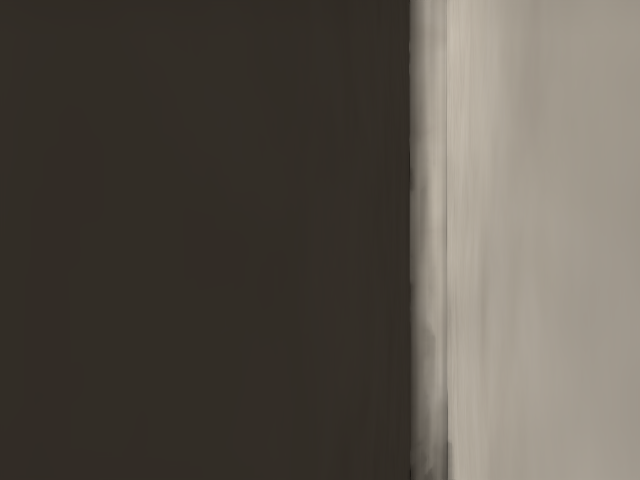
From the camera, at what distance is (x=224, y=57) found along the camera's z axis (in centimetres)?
31.1

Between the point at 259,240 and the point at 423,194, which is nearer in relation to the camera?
the point at 259,240

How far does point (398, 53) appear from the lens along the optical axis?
1.992 m

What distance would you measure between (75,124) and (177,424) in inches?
5.66

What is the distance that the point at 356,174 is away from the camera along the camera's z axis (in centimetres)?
86.1

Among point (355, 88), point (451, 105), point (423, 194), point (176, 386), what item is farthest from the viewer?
point (423, 194)

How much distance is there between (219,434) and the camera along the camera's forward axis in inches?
11.91

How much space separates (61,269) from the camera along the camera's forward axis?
174 millimetres

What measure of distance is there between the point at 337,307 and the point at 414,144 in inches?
94.65

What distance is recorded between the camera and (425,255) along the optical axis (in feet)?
9.701

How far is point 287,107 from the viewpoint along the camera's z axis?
44.8cm

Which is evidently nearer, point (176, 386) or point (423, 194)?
point (176, 386)

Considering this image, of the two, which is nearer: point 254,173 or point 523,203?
point 254,173

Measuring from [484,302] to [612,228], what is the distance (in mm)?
650

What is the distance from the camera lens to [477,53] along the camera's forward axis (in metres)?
1.010

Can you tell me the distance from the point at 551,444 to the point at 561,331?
3.64 inches

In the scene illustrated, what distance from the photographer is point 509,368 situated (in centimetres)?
60.6

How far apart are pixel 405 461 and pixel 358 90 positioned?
2.013 metres

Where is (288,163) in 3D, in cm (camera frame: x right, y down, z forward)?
(-2.6, -6.3, 45.0)

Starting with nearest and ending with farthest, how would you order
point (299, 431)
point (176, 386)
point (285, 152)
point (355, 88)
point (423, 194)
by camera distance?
point (176, 386) < point (285, 152) < point (299, 431) < point (355, 88) < point (423, 194)

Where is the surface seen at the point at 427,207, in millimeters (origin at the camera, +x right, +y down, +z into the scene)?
(581, -176, 2951)

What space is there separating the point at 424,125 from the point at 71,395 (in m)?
2.920

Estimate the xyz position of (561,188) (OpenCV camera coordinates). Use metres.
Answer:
(0.160, -0.034, 0.362)
